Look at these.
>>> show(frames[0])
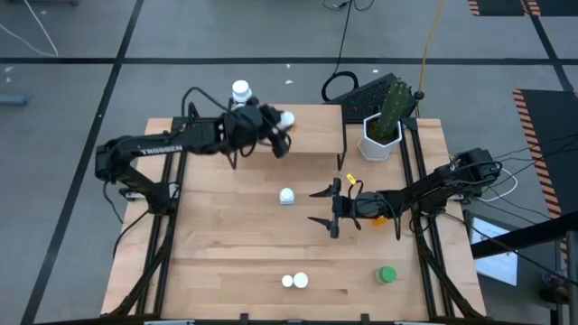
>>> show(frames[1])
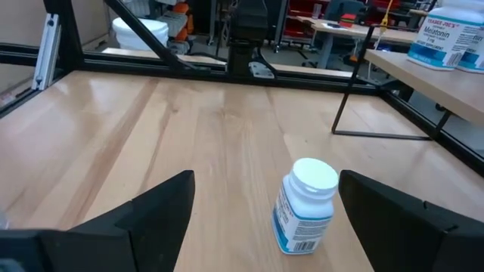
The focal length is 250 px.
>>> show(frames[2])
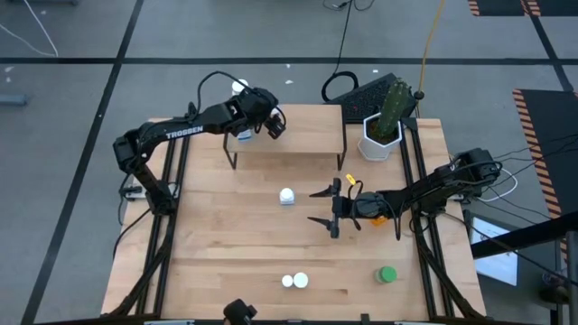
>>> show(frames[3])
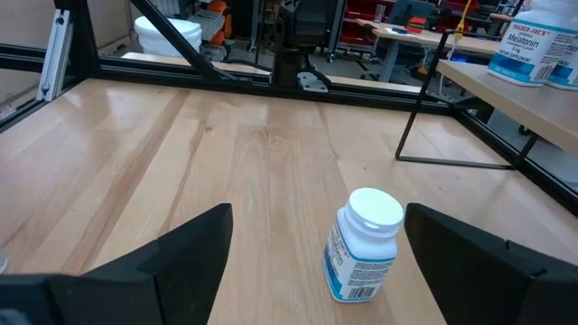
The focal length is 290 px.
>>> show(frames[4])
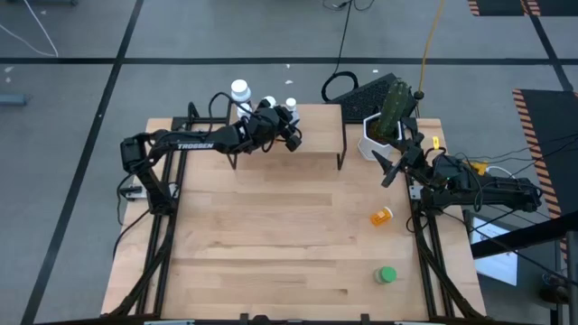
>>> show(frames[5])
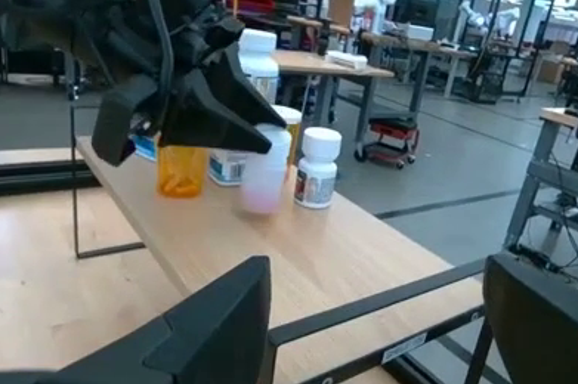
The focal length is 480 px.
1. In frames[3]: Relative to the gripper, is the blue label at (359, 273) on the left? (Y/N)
N
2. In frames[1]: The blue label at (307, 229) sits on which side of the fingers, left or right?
right
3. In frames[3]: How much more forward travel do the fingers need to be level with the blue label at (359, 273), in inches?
2.7 inches
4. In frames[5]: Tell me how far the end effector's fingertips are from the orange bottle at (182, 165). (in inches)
12.7 inches
